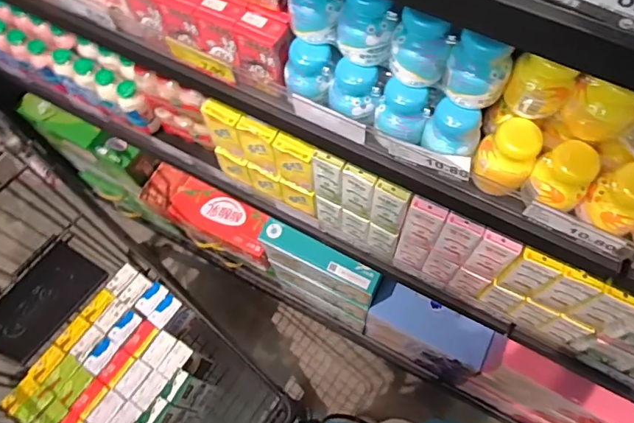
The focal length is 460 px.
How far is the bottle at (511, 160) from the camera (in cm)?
46.1
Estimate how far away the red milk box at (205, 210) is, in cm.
113.6
